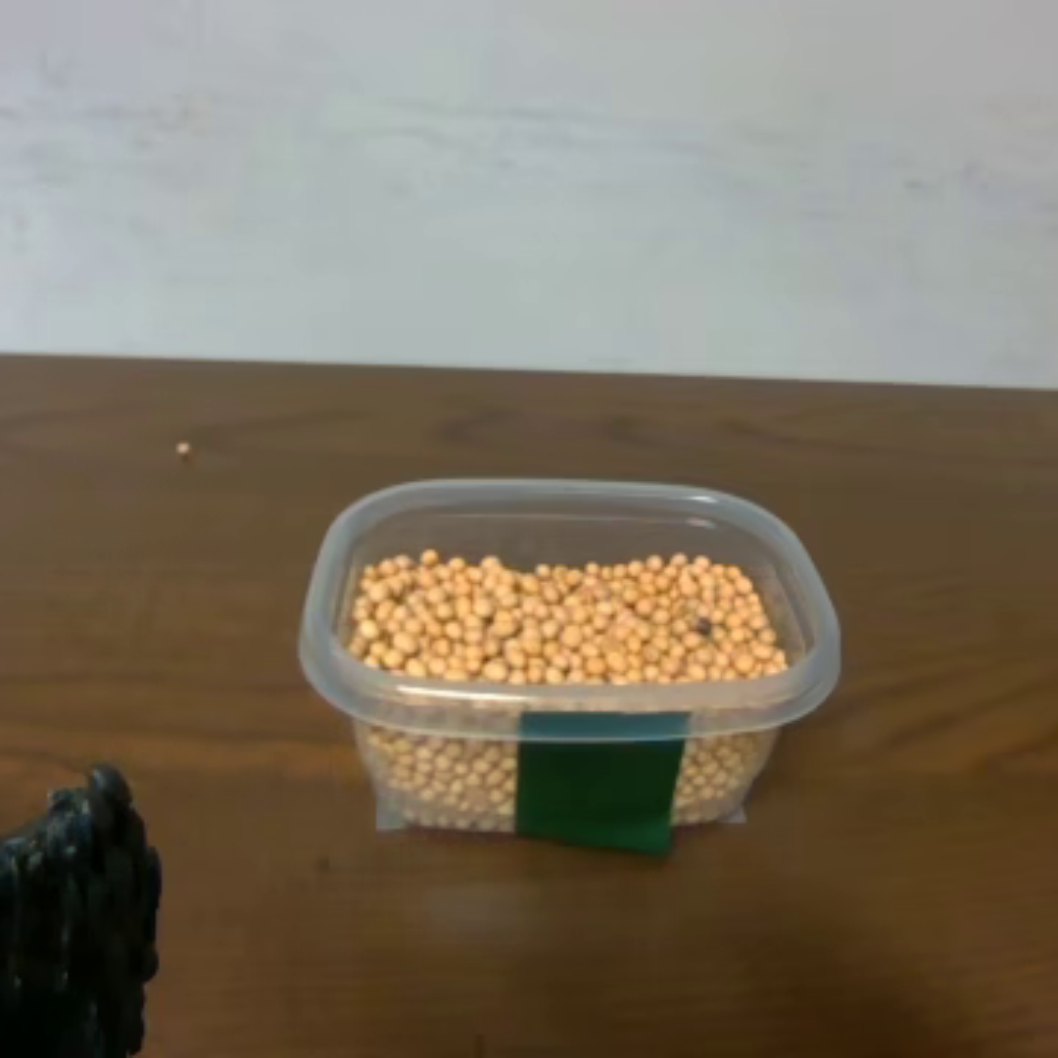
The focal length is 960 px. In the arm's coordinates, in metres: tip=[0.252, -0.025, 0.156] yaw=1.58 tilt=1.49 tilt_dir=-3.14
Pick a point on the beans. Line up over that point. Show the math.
Beans: pixel (568, 615)
Spot straight below the gripper: below the picture
Error right in the picture ≈ -0.005 m
Error up in the picture ≈ 0.189 m
Picture right, in the arm's axes = (cos(yaw), sin(yaw)) = (cos(1.58), sin(1.58)) = (-0.009, 1.000)
Picture up, in the arm's axes = (-sin(yaw), cos(yaw)) = (-1.000, -0.009)
Move = error right × picture right + error up × picture up = -0.005 × (-0.009, 1.000) + 0.189 × (-1.000, -0.009) = (-0.189, -0.007) m
New position = tip + move = (0.252, -0.025) + (-0.189, -0.007) = (0.063, -0.032) m
Distance to move = √((-0.189)² + (-0.007)²) = 0.189 m
Lined up before the move (within 0.02 m)? 0.189 ≥ 0.02, so no
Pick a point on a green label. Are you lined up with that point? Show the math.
Green label: pixel (598, 800)
Spot straight below the gripper: below the picture
Error right in the picture ≈ 0.006 m
Error up in the picture ≈ 0.137 m
Picture right, in the arm's axes = (cos(yaw), sin(yaw)) = (cos(1.58), sin(1.58)) = (-0.009, 1.000)
Picture up, in the arm's axes = (-sin(yaw), cos(yaw)) = (-1.000, -0.009)
Move = error right × picture right + error up × picture up = 0.006 × (-0.009, 1.000) + 0.137 × (-1.000, -0.009) = (-0.137, 0.005) m
New position = tip + move = (0.252, -0.025) + (-0.137, 0.005) = (0.115, -0.020) m
Distance to move = √((-0.137)² + 0.005²) = 0.137 m
Lined up (within 0.02 m)? 0.137 ≥ 0.02, so no
